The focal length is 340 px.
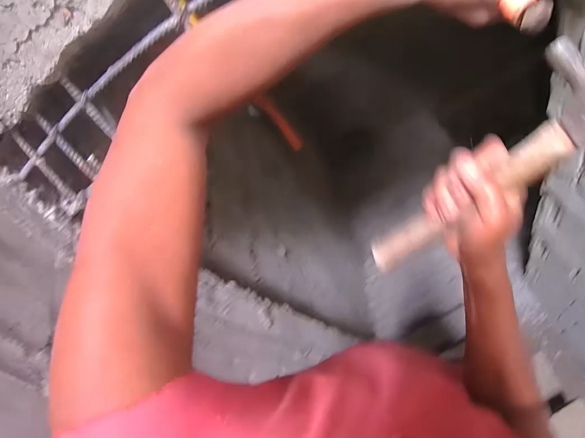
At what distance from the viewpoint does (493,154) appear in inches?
10.38

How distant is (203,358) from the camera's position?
65.8 cm

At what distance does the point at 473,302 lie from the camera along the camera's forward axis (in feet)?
1.043

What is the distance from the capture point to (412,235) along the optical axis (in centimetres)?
35.4

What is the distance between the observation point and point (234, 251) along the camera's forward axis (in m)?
1.079

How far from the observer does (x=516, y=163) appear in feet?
0.789

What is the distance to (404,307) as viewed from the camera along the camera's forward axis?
2.002 metres

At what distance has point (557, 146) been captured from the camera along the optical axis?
20.5cm

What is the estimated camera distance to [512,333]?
11.83 inches
